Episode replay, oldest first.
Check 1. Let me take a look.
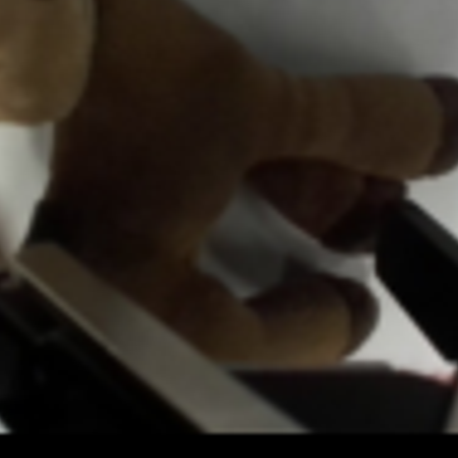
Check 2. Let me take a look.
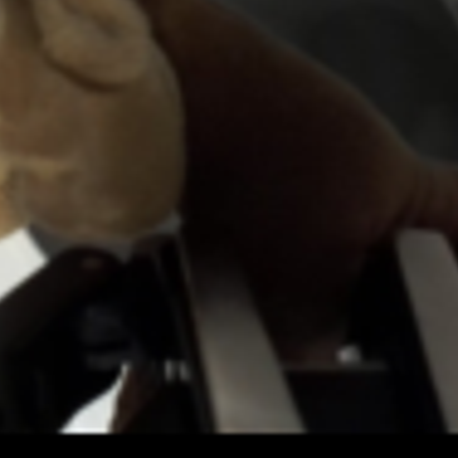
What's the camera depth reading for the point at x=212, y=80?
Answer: Approximately 11.2 centimetres.
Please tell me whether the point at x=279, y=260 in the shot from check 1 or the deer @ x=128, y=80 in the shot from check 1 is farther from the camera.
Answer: The point at x=279, y=260 in the shot from check 1, I'd say.
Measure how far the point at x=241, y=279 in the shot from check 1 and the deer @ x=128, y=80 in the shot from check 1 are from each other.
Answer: Approximately 10.1 centimetres.
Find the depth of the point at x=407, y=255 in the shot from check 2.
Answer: Roughly 11.5 centimetres from the viewpoint.
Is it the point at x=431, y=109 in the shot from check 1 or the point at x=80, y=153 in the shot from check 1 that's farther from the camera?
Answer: The more distant is the point at x=431, y=109 in the shot from check 1.
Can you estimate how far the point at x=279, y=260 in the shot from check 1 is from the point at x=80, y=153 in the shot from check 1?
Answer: Somewhere around 9.5 centimetres.
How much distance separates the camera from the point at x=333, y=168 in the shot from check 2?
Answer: I'd estimate 12.3 centimetres.
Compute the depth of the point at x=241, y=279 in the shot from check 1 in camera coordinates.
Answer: Approximately 22.1 centimetres.
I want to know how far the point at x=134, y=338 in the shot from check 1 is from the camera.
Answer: The point at x=134, y=338 in the shot from check 1 sits about 9.0 centimetres away.
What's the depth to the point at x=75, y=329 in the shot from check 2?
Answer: Estimated at 10.4 centimetres.
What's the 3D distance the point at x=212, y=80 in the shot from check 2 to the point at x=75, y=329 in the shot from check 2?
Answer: About 5.3 centimetres apart.
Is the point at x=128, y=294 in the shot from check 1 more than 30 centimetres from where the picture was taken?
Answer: no
